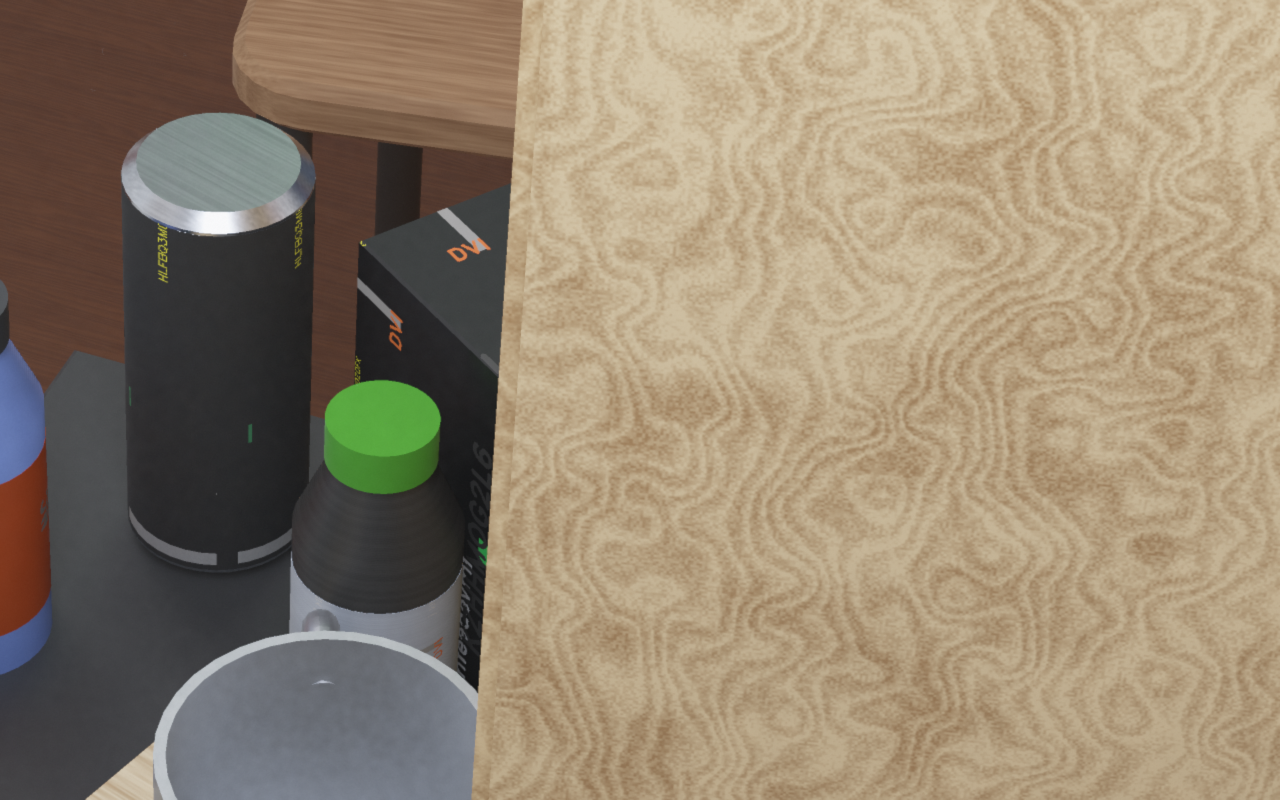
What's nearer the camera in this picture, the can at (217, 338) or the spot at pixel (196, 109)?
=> The can at (217, 338)
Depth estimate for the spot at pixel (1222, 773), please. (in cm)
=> 70.4 centimeters
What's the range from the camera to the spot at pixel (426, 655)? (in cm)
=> 95.5 centimeters
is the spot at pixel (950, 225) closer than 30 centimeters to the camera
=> No
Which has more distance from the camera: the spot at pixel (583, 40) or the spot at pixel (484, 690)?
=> The spot at pixel (484, 690)
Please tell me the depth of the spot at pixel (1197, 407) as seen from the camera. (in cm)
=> 64.7 centimeters
